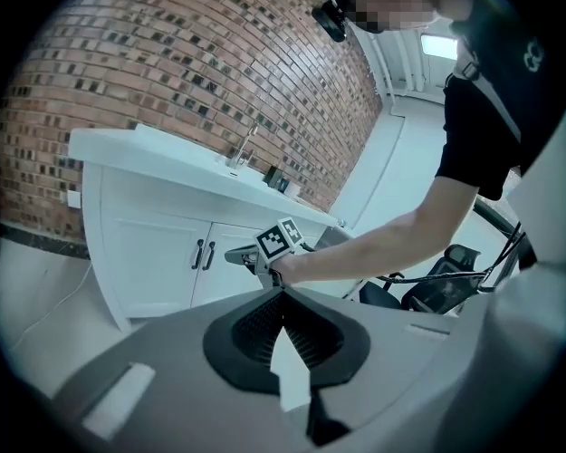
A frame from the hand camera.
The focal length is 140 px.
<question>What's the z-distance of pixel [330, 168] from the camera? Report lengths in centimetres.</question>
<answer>I'd say 128.6 cm.</answer>
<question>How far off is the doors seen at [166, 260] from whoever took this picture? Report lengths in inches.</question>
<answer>The camera is 13.0 in from the doors seen at [166, 260].</answer>
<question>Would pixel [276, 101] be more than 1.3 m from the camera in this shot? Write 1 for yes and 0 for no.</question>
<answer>0</answer>
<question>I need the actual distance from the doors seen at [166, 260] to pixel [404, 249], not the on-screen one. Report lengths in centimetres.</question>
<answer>roughly 57.7 cm</answer>
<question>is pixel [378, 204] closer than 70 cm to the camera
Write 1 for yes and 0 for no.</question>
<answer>0</answer>
